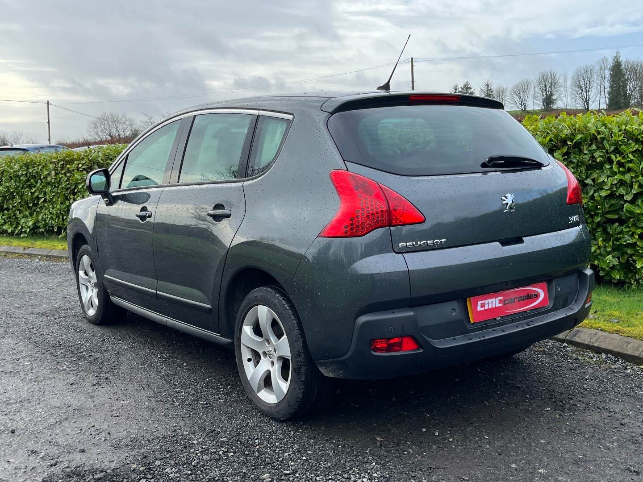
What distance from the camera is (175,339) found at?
17.4 feet

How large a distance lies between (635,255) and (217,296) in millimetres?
3934

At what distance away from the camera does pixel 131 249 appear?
4.75m

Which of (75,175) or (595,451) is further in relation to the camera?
(75,175)

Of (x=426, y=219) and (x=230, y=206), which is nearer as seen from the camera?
(x=426, y=219)

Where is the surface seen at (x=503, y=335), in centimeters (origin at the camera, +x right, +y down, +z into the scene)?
(90, 47, 320)

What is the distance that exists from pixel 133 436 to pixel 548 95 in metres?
75.4

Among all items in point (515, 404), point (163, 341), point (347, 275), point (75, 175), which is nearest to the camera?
point (347, 275)

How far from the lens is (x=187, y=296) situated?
13.5 feet

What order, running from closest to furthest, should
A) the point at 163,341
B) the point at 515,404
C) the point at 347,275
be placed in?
the point at 347,275
the point at 515,404
the point at 163,341

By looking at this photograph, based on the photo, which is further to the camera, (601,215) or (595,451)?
(601,215)

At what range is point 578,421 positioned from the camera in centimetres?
343

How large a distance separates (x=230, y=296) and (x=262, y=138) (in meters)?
0.93

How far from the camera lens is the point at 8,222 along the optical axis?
43.6 feet

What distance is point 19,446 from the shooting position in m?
3.36

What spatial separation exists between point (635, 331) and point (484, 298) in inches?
83.3

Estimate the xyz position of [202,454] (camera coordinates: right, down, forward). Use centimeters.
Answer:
(-59, 105, 319)

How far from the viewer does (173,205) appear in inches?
165

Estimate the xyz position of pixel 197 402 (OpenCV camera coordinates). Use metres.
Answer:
(-0.74, 0.96, 3.88)

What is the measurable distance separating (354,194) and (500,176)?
815 millimetres

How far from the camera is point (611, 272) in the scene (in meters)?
5.93

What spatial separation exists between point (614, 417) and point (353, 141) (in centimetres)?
202

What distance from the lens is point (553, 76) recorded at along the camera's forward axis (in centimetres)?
7175
